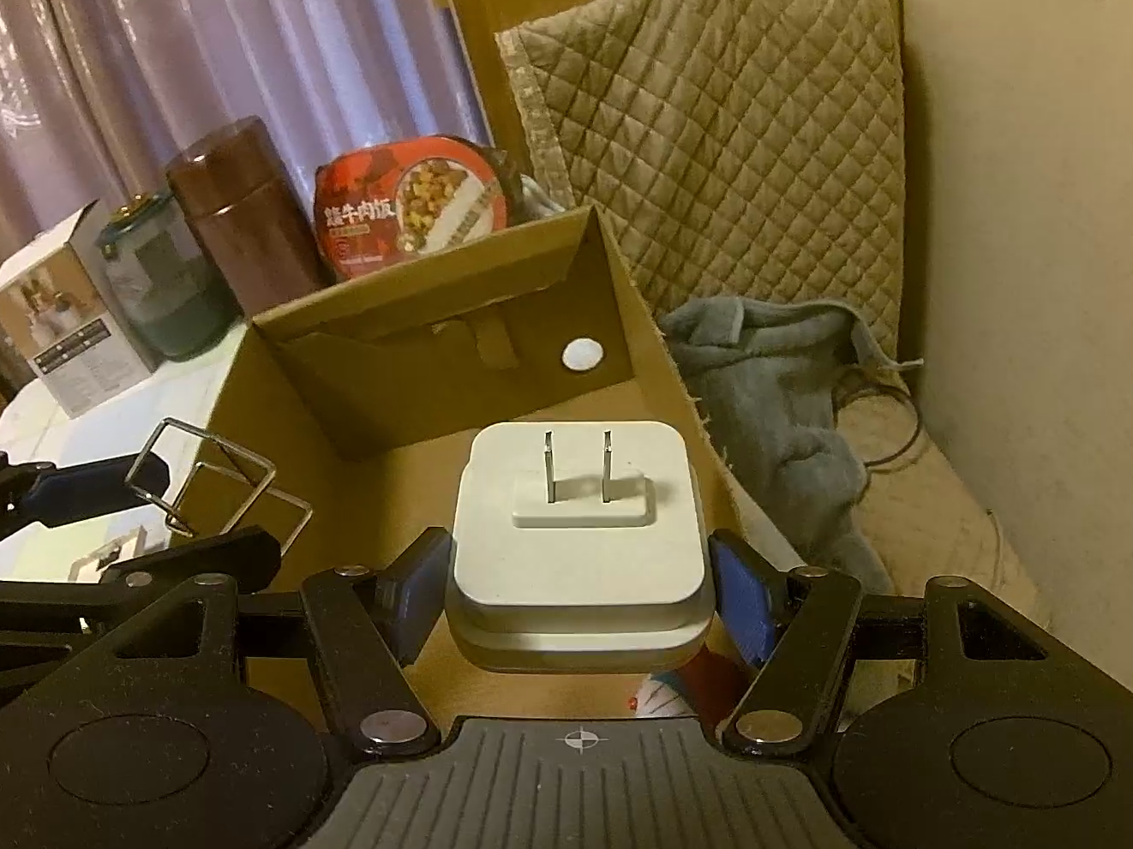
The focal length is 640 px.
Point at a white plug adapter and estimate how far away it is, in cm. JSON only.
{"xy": [579, 535], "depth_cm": 12.5}
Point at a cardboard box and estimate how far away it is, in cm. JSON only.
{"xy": [50, 295], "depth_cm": 48.2}
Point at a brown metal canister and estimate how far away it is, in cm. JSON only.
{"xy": [231, 188], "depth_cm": 49.2}
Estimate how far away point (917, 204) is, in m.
0.729
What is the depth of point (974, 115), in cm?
55.2
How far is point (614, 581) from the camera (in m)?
0.116
